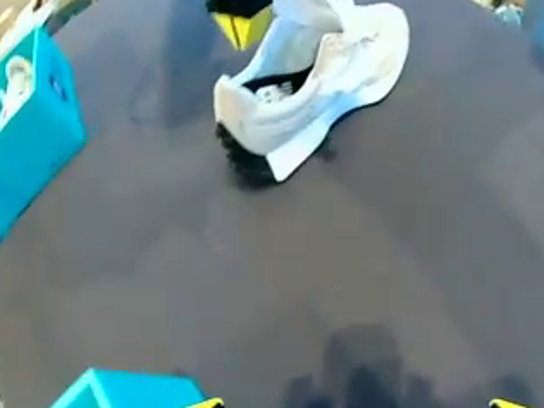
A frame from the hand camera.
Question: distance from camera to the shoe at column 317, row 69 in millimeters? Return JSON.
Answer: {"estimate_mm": 334}

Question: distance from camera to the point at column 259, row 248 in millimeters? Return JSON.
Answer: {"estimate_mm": 367}

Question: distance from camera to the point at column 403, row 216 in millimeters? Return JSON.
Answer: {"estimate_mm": 342}

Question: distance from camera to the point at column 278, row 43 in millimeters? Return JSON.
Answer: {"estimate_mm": 372}

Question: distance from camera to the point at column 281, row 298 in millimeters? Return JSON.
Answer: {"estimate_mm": 337}

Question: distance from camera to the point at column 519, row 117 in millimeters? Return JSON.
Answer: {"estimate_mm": 359}

